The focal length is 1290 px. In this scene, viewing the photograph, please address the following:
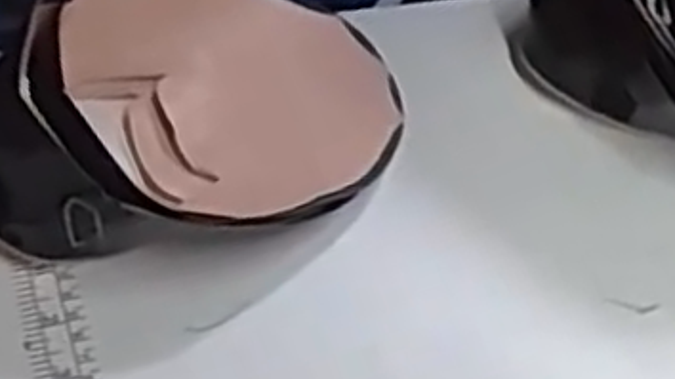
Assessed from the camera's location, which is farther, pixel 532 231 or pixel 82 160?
pixel 532 231

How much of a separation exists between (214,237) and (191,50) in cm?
9.3

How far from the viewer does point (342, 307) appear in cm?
55.4

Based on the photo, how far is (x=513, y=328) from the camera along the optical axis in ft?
1.85

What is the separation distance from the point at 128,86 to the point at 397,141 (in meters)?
0.13

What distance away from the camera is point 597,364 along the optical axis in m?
0.56

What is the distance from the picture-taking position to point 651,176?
623mm

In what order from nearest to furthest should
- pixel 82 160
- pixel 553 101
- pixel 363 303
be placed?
pixel 82 160 < pixel 363 303 < pixel 553 101

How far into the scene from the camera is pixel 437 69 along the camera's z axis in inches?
25.31

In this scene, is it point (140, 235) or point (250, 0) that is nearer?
point (140, 235)

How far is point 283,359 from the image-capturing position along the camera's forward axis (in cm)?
53.5

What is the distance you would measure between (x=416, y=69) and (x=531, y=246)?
0.367 ft

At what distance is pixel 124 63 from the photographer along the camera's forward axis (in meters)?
0.58

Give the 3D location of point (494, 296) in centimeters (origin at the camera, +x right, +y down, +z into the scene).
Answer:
(6.9, 4.7, 57.1)

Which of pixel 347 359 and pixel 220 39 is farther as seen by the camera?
pixel 220 39

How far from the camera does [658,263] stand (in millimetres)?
592

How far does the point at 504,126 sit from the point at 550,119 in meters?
0.02

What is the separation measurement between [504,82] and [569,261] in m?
0.10

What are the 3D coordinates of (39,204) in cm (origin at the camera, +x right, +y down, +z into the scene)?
(-12.1, 0.6, 52.0)

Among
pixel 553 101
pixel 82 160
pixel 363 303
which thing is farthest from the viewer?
pixel 553 101

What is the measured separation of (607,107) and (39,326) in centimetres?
28.1

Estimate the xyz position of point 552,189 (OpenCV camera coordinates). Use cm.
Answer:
(10.1, 0.0, 61.1)

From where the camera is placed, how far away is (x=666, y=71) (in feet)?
1.94
